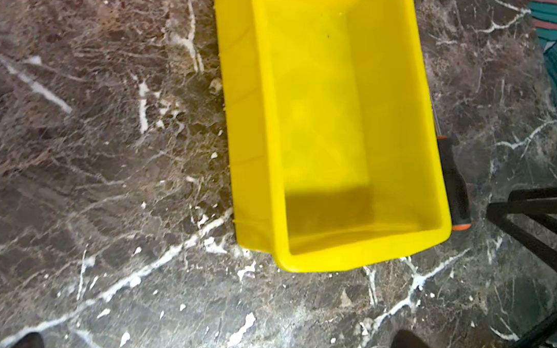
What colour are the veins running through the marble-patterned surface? The most prominent veins are white.
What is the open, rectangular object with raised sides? It is an empty plastic bin.
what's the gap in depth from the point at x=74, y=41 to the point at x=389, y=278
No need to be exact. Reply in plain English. The point at x=389, y=278 sits 16 centimetres further back.
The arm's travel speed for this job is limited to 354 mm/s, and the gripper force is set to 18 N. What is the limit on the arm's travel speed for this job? The arm's travel speed is limited to 354 mm/s.
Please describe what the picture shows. The picture shows an empty yellow plastic bin on a dark, marble-patterned surface with white veins, with a black-handled object partly hidden beside it.
